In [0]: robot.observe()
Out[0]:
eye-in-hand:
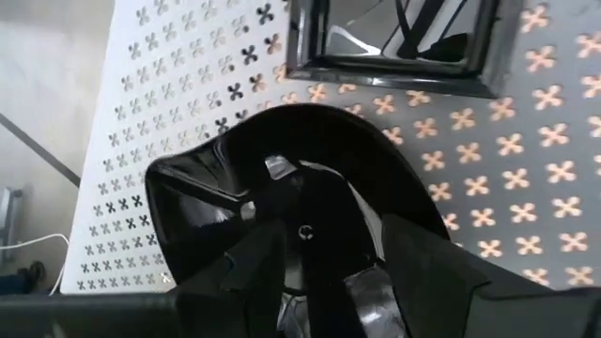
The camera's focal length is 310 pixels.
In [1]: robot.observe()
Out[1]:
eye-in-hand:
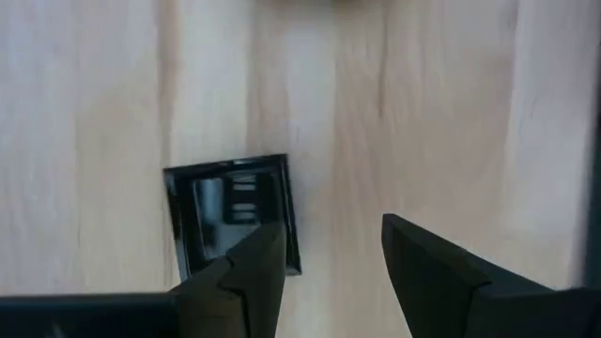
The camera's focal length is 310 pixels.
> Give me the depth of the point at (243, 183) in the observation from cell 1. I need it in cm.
~16.1cm
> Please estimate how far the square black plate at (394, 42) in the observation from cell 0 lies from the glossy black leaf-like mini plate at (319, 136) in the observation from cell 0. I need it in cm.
~3.8cm
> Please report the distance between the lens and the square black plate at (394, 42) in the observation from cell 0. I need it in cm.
~9.5cm
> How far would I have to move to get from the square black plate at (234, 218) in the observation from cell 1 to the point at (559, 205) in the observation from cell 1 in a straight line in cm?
~17.4cm
